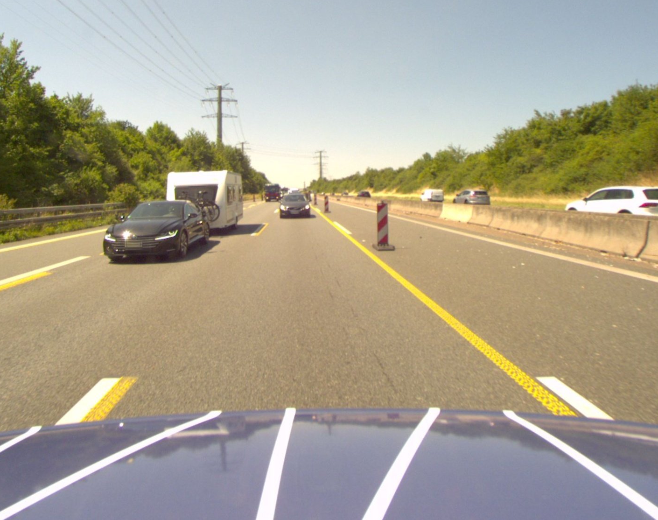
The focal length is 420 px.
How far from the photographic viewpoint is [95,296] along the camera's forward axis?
23.2 ft

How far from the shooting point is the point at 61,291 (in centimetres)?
745

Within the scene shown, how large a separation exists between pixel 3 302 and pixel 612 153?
52.0 metres

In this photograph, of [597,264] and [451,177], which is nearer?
[597,264]

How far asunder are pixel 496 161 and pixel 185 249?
64.3 m

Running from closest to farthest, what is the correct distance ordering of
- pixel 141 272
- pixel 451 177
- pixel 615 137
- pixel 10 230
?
pixel 141 272, pixel 10 230, pixel 615 137, pixel 451 177

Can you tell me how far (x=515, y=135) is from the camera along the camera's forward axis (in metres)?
64.0

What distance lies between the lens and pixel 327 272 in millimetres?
8816

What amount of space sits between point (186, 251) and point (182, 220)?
1.58 meters

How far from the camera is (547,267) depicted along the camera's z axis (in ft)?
30.6

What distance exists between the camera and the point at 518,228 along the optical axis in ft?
48.2

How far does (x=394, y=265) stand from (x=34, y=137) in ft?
97.4

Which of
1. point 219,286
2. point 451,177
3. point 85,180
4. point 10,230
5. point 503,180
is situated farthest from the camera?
point 451,177

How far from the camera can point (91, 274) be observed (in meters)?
9.05

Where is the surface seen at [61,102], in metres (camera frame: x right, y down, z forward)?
(-20.76, -11.99, 29.61)

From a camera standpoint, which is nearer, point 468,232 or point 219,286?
point 219,286

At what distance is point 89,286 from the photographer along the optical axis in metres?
7.83

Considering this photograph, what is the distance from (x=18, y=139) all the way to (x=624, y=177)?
1918 inches

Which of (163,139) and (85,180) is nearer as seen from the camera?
(85,180)

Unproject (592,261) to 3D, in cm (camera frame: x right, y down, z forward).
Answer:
(557, -4, 980)

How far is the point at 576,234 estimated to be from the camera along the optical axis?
11.5 m

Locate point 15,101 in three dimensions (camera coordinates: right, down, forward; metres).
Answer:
(-19.71, -9.73, 23.66)

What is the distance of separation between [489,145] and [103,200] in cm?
5843
